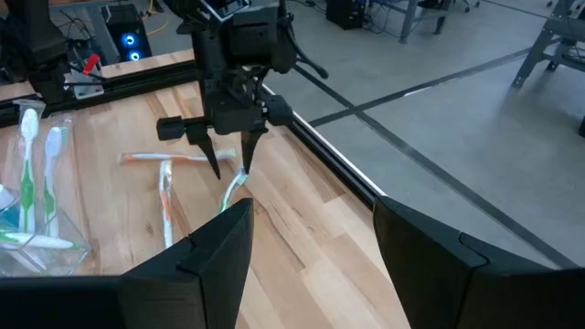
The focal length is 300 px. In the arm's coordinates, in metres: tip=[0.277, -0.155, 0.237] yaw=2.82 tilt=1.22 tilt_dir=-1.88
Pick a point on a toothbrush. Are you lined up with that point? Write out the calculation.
Toothbrush: at (29, 124)
Going straight down, the gripper lands: below the image
Gap right in the image ≈ -0.287 m
Gap up in the image ≈ 0.190 m
Image right, in the arm's axes = (cos(yaw), sin(yaw)) = (cos(2.82), sin(2.82)) = (-0.949, 0.316)
Image up, in the arm's axes = (-sin(yaw), cos(yaw)) = (-0.316, -0.949)
Move = gap right · image right + gap up · image up = -0.287 · (-0.949, 0.316) + 0.190 · (-0.316, -0.949) = (0.212, -0.271) m
Target = tip + move = (0.277, -0.155) + (0.212, -0.271) = (0.489, -0.426) m
Distance to move = √(0.212² + (-0.271)²) = 0.344 m
Lined up (within 0.02 m)? 0.344 ≥ 0.02, so no
